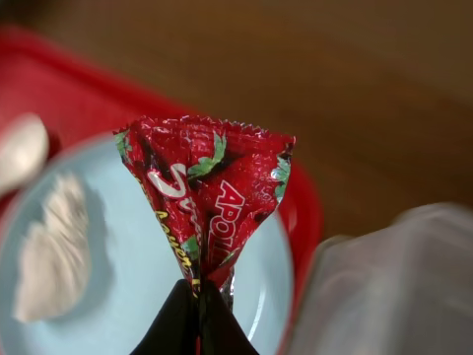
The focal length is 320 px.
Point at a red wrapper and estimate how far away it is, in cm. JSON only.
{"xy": [208, 166], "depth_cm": 9.0}
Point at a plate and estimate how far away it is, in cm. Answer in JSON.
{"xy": [102, 328], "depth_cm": 20.3}
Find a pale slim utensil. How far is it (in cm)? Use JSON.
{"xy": [19, 152], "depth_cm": 22.3}
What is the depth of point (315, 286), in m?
0.222
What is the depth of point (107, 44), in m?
0.271
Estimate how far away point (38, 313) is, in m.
0.183
